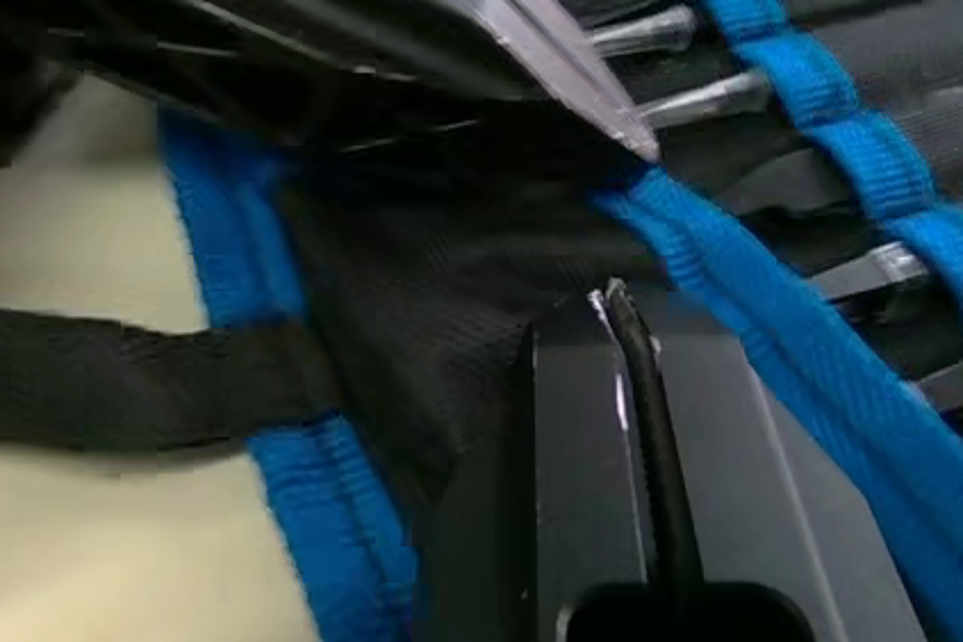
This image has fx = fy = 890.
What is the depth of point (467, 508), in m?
0.067
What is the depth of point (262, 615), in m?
0.084
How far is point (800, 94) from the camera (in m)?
0.126
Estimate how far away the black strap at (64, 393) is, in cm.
9.6
